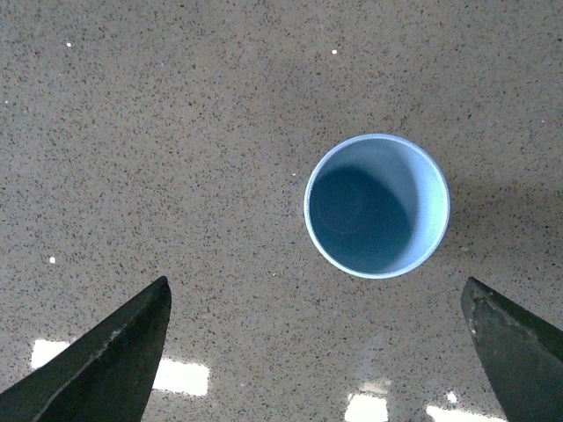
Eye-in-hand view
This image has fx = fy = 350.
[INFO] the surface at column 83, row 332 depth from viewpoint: 29.8cm
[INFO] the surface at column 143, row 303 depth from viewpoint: 8.5cm
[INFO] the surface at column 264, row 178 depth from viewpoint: 29.7cm
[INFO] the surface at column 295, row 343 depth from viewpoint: 29.6cm
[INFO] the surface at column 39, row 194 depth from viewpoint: 29.8cm
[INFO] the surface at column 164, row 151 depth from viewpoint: 29.7cm
